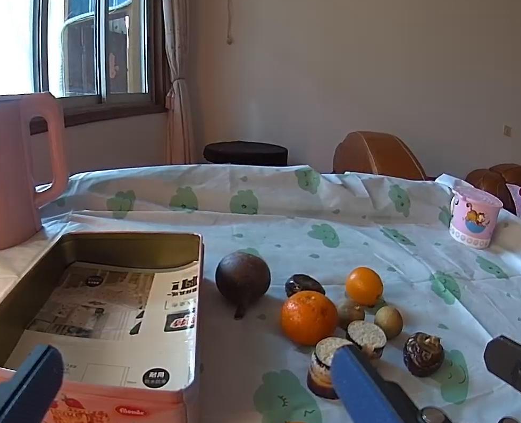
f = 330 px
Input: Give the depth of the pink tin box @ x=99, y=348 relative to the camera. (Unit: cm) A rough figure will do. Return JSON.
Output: {"value_cm": 21}
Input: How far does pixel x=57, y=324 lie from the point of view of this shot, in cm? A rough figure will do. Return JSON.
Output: {"value_cm": 22}
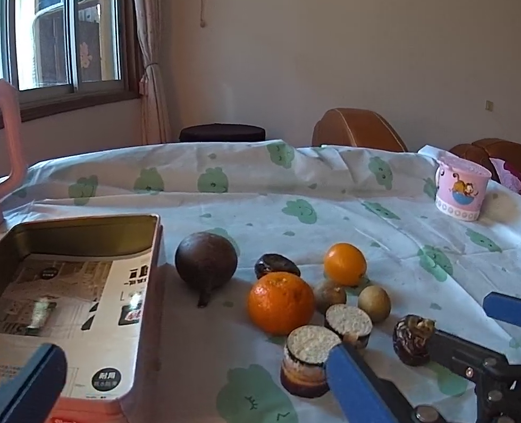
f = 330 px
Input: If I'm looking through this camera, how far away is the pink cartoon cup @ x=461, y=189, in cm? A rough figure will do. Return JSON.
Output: {"value_cm": 45}
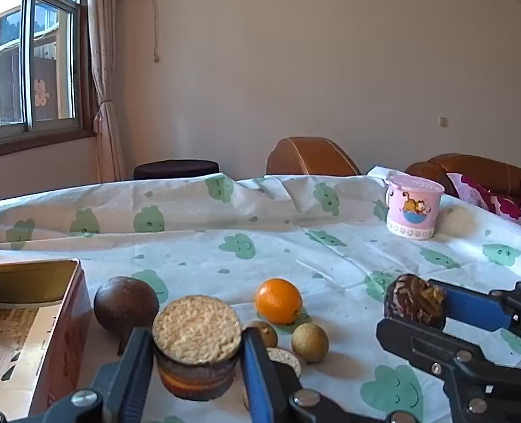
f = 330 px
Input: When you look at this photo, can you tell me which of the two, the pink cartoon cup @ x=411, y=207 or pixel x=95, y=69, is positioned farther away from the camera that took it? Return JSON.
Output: {"value": "pixel x=95, y=69"}
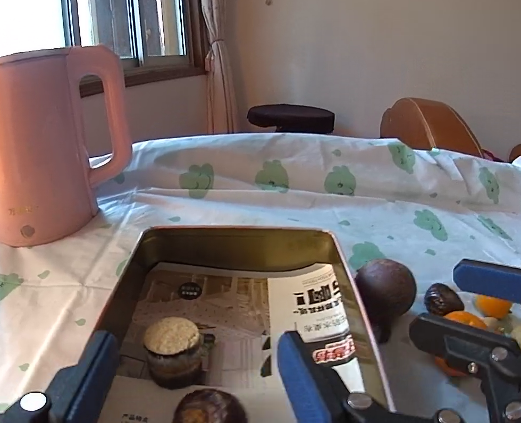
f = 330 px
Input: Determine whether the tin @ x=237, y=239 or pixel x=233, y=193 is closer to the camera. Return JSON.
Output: {"value": "tin @ x=237, y=239"}
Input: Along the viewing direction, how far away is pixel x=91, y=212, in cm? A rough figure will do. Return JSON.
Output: {"value_cm": 36}
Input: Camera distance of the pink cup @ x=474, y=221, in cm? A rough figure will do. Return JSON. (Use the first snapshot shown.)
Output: {"value_cm": 47}
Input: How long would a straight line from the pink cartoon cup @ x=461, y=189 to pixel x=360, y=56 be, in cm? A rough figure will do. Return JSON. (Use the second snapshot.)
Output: {"value_cm": 230}
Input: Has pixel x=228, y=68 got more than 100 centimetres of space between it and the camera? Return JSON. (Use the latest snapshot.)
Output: {"value": true}
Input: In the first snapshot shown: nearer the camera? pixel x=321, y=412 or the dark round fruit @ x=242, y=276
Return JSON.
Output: {"value": "pixel x=321, y=412"}
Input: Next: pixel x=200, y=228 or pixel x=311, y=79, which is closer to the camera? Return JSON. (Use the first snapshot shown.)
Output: {"value": "pixel x=200, y=228"}
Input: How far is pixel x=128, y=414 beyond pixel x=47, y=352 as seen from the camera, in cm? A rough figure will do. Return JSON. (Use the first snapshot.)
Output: {"value_cm": 5}
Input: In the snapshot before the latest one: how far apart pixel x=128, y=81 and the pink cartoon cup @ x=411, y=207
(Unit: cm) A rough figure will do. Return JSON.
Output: {"value_cm": 256}
